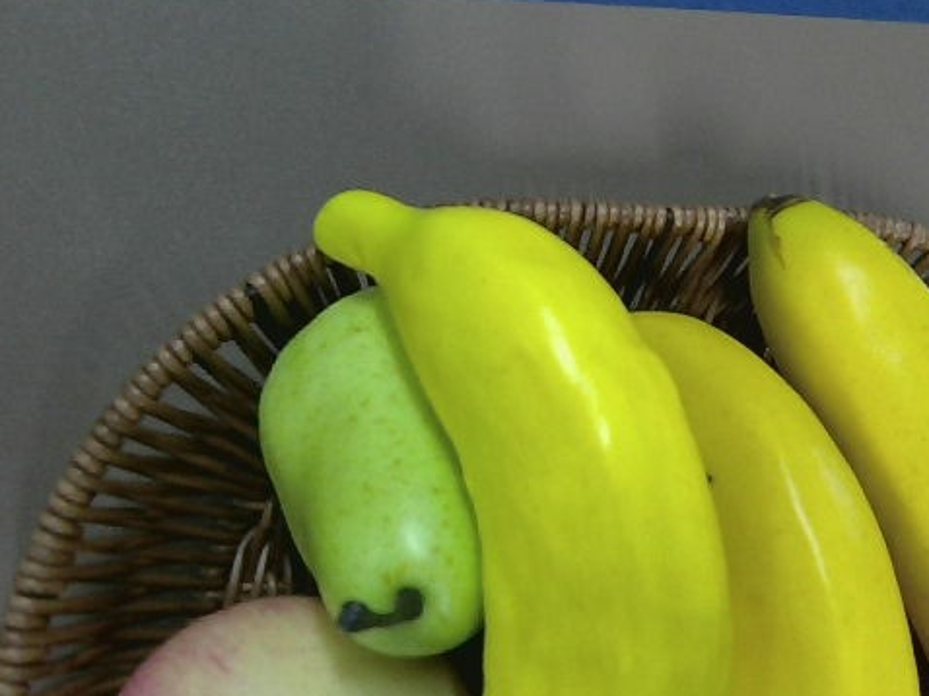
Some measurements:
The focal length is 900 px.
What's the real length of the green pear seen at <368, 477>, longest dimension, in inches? 2.6 in
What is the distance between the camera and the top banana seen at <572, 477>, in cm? 13.6 cm
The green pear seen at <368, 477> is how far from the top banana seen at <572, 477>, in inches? 1.6 in
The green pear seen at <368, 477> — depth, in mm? 157 mm
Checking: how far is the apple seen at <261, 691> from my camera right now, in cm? 16.4 cm
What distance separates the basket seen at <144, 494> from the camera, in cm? 19.8 cm
